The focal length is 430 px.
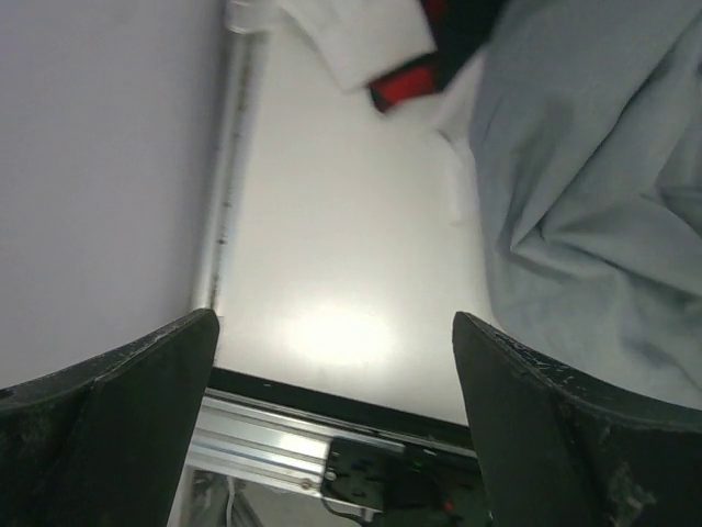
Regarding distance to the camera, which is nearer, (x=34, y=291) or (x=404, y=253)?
(x=34, y=291)

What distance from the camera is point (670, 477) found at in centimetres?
5.2

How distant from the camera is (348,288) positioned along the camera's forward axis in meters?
0.448

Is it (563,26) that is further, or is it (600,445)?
(563,26)

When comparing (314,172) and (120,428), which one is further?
(314,172)

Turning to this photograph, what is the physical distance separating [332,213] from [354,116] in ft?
0.317

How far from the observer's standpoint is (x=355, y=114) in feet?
1.376

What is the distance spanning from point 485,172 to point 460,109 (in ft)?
0.218

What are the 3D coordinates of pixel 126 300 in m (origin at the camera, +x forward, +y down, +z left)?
(0.364, 0.029, 0.190)

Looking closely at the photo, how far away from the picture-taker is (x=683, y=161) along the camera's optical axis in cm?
37.9

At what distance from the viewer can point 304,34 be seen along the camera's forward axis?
0.411 metres

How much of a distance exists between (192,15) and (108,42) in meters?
0.116

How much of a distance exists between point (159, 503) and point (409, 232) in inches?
13.97

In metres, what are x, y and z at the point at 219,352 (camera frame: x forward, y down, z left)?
(0.473, 0.095, 0.143)

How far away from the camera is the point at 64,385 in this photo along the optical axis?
3.21 inches

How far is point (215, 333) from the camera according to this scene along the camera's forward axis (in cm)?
15.2

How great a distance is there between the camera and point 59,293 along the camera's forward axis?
0.926ft

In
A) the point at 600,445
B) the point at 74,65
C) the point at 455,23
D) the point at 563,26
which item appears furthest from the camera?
the point at 455,23

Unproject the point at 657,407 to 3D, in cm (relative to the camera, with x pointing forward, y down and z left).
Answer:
(7.0, 2.3, -5.1)

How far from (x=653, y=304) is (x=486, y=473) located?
0.353m

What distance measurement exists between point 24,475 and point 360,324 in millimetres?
393

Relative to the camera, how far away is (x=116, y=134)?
0.995 ft

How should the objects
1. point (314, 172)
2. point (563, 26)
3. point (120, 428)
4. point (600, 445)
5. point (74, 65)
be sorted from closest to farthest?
point (600, 445), point (120, 428), point (74, 65), point (563, 26), point (314, 172)
